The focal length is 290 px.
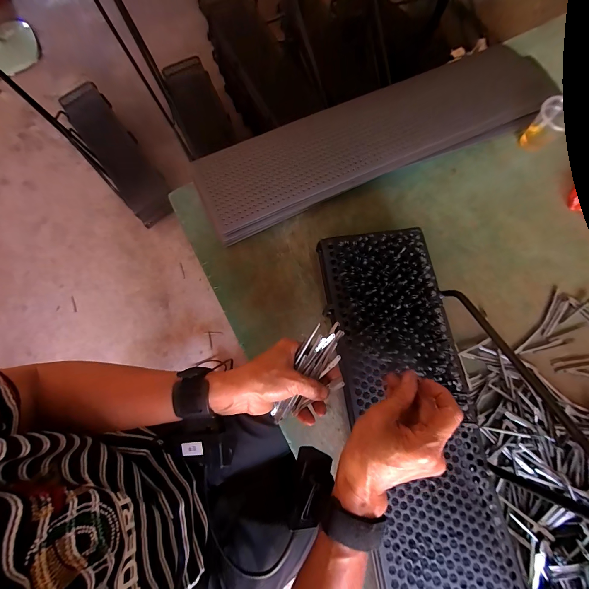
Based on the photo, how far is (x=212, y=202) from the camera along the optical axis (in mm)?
443

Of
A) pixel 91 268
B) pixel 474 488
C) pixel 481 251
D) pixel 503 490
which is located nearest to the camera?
pixel 474 488

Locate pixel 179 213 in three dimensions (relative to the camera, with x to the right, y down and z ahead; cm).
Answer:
(-18.8, -13.3, 47.4)

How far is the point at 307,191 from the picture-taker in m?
0.448

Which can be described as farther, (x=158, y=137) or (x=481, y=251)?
(x=158, y=137)

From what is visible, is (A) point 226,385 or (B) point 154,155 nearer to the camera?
(A) point 226,385

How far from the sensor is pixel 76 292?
101.4 cm

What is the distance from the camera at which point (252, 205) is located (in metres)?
0.442

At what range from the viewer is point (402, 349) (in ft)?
1.136

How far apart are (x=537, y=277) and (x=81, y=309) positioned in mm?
1245

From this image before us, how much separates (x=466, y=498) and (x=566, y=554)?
14.5 centimetres

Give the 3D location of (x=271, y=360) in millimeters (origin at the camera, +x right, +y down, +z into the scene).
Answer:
(-24, 69, 301)

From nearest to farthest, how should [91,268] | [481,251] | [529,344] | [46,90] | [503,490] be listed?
1. [503,490]
2. [529,344]
3. [481,251]
4. [91,268]
5. [46,90]

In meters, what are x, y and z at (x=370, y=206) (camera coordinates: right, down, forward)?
(0.126, -0.146, 0.481)

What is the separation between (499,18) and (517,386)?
45.29 inches

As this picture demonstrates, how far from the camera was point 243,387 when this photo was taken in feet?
0.919

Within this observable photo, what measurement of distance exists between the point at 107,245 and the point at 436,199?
42.85 inches

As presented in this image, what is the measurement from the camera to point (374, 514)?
0.832 feet

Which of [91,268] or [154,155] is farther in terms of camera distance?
[154,155]

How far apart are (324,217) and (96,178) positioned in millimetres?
1085

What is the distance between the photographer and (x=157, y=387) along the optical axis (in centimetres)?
28.8

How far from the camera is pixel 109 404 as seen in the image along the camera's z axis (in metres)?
0.280

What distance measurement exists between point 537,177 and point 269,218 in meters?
0.469
